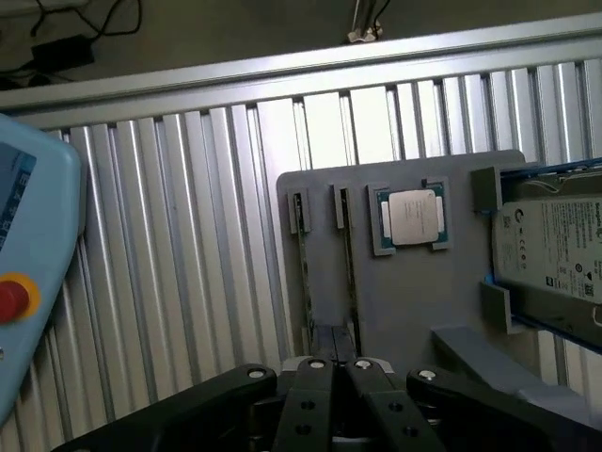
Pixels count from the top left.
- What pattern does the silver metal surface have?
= Long parallel grooves
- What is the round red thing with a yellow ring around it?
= It is a push button that looks like an emergency stop.
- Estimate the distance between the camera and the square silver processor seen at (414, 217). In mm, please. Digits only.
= 293
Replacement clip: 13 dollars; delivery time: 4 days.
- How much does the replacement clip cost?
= 13 dollars
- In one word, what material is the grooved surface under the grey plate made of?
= Metal
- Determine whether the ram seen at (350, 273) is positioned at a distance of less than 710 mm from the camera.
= yes
